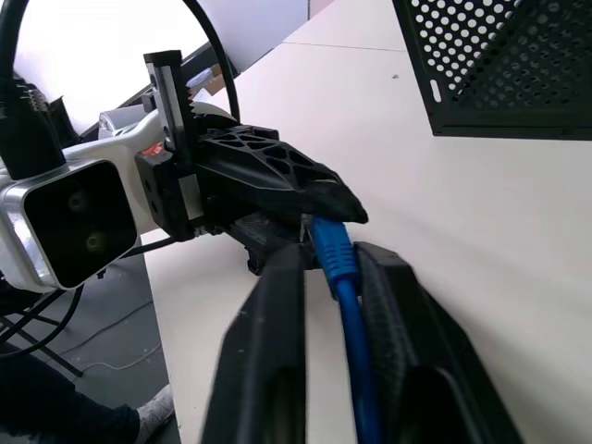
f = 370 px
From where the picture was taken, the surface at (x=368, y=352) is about 74 millimetres away.
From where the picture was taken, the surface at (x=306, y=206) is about 111 millimetres away.
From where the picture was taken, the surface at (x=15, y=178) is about 130 millimetres away.
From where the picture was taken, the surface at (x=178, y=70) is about 135 millimetres away.
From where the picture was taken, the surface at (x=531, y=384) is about 155 millimetres away.
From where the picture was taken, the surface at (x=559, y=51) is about 198 millimetres away.
